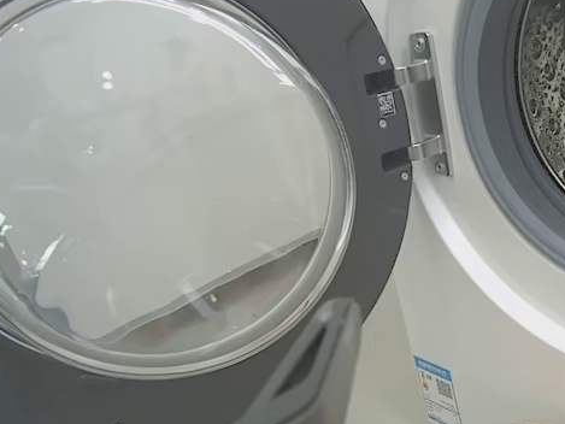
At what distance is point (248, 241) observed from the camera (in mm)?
456

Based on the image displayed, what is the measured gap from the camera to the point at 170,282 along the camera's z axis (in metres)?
0.44

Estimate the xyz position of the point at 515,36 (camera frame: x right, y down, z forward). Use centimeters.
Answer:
(19.8, -15.5, 49.8)

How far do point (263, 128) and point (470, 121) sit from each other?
0.669 ft

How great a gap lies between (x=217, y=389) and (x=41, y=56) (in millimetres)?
283

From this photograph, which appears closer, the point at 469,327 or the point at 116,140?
the point at 116,140

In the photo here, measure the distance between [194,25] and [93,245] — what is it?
15.9 centimetres

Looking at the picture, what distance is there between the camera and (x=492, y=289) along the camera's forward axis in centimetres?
58.3

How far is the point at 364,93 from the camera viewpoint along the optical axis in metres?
0.53

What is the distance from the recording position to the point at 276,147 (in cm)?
45.4

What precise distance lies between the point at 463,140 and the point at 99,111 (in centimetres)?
31.0

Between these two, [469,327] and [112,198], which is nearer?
[112,198]

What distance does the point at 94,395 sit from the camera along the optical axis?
0.49 metres

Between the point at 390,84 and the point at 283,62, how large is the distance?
0.13m

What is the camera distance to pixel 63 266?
1.407ft

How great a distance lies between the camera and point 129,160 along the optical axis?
1.422 feet

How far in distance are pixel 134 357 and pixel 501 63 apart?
14.95 inches

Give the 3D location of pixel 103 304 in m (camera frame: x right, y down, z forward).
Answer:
(-0.116, 0.062, 0.433)

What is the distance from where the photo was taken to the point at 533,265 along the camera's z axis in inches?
21.38

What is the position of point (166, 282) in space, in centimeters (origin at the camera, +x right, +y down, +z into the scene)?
(-7.8, 5.0, 44.4)

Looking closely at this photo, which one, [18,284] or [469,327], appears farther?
[469,327]
